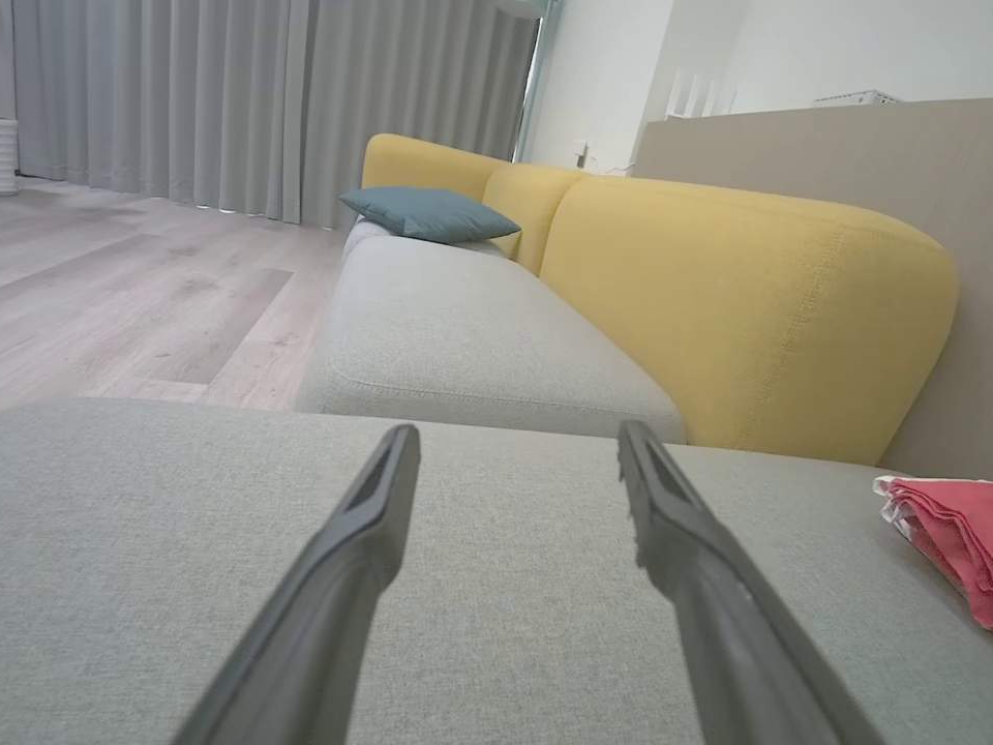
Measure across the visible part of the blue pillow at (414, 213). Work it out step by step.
True size ≈ 55.1 cm
Edges: (354, 210), (510, 220)
Size in pixels = √((510 − 354)² + (220 − 210)²) = 156 px
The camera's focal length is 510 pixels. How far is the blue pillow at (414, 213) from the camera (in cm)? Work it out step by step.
Distance from the camera = focal length × true size / size in pixels = 510 × 55.1 / 156 = 180.1 cm
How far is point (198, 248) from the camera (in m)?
2.270
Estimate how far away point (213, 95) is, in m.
3.038
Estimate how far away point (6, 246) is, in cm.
175.0
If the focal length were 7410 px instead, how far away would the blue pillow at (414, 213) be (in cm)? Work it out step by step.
Distance from the camera = focal length × true size / size in pixels = 7410 × 55.1 / 156 = 2617.2 cm
